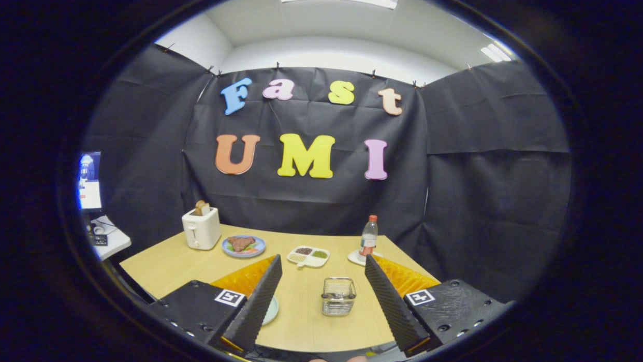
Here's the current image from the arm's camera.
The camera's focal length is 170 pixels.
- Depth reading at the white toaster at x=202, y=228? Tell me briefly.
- The white toaster at x=202, y=228 sits 498 mm from the camera.
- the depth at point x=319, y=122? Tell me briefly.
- Point x=319, y=122 lies at roughly 1090 mm from the camera.
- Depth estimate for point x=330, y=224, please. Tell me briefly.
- The z-distance from the camera to point x=330, y=224 is 1069 mm.
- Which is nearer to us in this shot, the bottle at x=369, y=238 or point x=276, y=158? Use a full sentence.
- Looking at the bottle at x=369, y=238 and point x=276, y=158, what sits nearer the lens is the bottle at x=369, y=238.
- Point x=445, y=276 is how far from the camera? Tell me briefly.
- The distance between the lens and point x=445, y=276 is 715 mm.
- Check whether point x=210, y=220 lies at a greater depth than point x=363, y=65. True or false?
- False.
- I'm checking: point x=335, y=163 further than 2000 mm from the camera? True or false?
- False.
